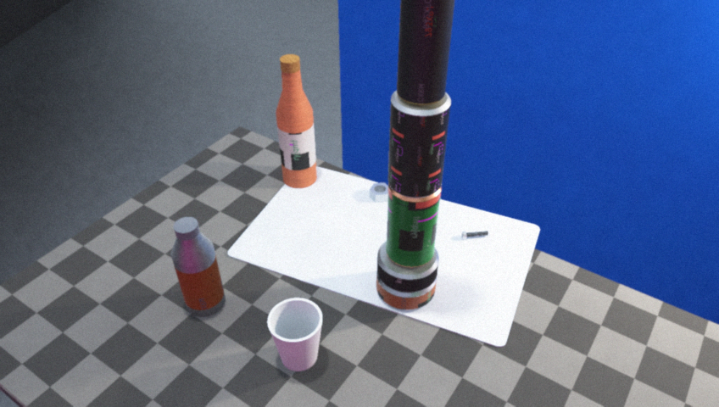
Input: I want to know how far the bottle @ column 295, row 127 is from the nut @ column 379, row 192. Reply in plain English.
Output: Looks like 0.177 m.
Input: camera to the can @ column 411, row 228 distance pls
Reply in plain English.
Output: About 0.734 m.
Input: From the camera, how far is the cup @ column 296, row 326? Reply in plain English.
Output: Approximately 0.764 m.
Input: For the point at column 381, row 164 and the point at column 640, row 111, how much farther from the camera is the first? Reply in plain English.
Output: Estimated 0.460 m.
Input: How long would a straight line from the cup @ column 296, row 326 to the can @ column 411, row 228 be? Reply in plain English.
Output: About 0.198 m, straight-line.
